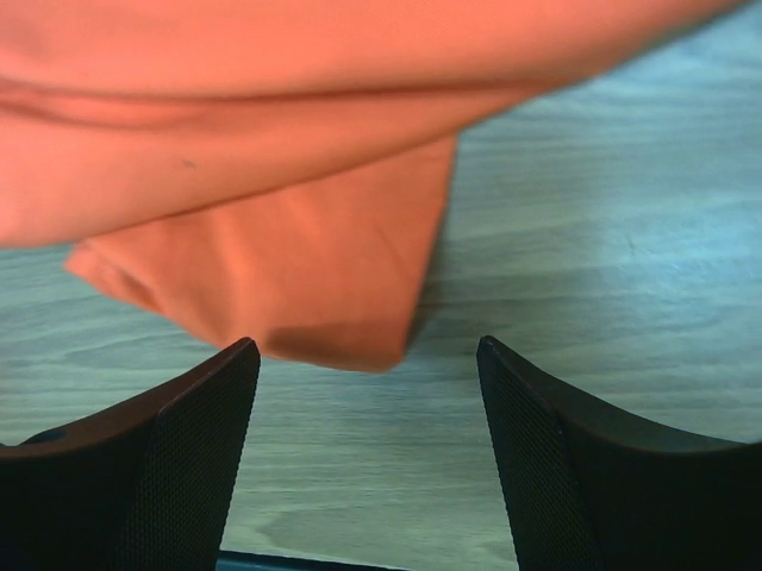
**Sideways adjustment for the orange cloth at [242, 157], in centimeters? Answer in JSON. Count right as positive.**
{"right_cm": -3.7}

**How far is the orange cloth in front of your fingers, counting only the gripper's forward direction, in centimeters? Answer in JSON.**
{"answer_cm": 4.1}

